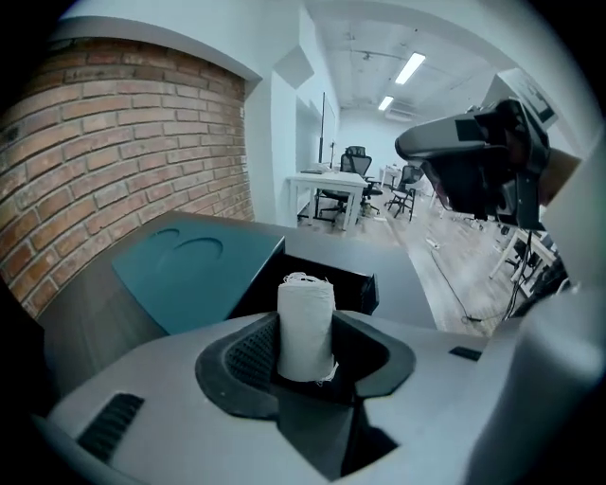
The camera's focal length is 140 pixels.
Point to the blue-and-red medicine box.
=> no blue-and-red medicine box visible
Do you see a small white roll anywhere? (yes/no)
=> yes
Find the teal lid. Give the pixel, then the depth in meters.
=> (194, 265), 0.131m
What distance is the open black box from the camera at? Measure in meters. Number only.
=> 0.163
